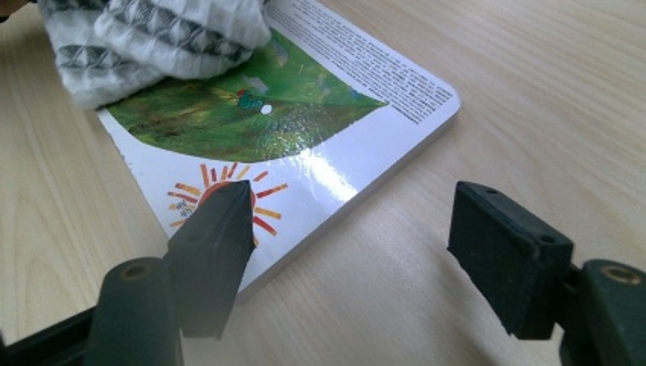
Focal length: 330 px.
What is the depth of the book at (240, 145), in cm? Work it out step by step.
Physical span ≈ 12.6 cm
Edge pixels: (157, 217), (370, 36)
Span in pixels = √((370 - 157)² + (217 - 36)²) = 280 px
Distance = focal length × physical span / span in pixels = 330 × 12.6 / 280 = 14.8 cm
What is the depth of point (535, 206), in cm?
12.1
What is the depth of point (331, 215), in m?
0.120
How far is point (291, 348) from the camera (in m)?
0.110
